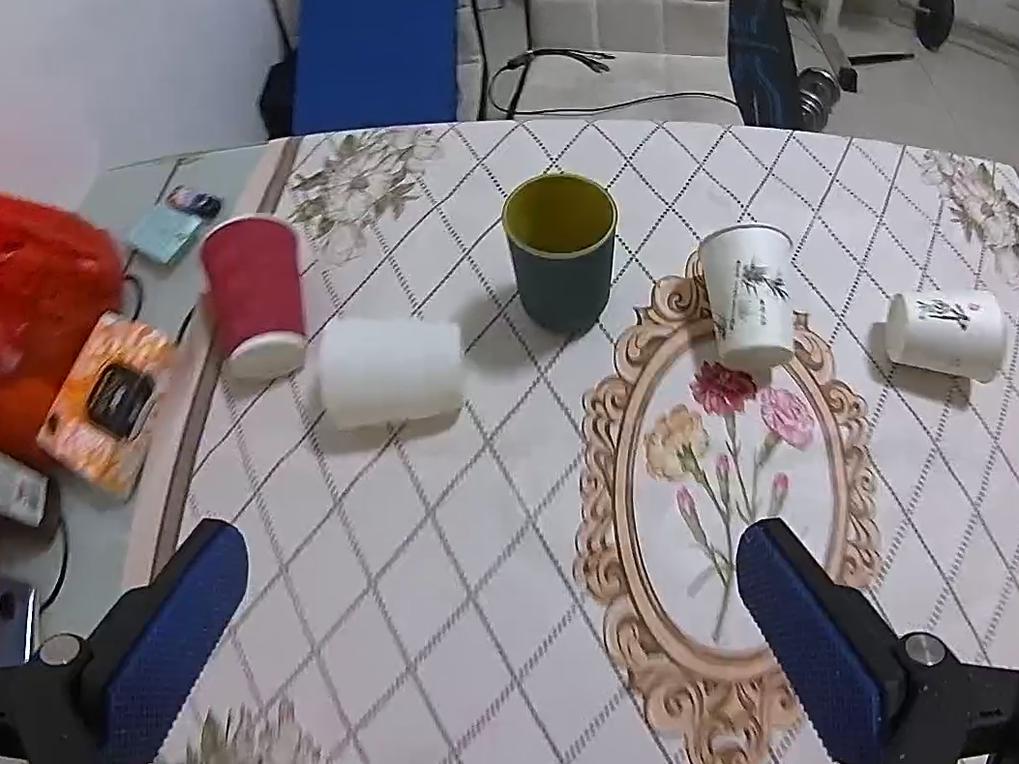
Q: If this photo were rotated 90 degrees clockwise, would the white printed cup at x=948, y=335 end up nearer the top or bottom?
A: Bottom
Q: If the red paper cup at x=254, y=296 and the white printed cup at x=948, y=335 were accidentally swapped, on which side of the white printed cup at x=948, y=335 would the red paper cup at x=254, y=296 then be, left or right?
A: Right
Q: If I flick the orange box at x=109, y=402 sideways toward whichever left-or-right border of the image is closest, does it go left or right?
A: Left
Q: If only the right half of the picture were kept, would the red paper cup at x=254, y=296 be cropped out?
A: Yes
